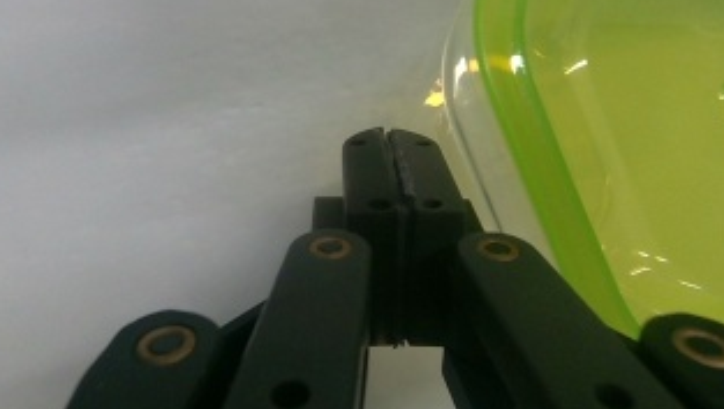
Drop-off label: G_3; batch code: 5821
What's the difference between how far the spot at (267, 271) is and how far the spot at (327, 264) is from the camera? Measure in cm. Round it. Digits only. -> 4
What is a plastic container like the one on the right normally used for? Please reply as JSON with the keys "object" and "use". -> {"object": "plastic container", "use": "storing or holding food or other small items"}
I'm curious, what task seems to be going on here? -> Possibly reaching toward a container
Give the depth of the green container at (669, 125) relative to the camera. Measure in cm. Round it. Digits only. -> 18
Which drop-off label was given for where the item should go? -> The drop-off label given is G_3.
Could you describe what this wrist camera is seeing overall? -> A black two-fingered gripper with brass-coloured rings at its joints reaches in from the bottom, and its fingers are closed together. To the right is part of a clear and bright green plastic container with shiny reflections. The rest of the view is a plain, pale grey-white surface.
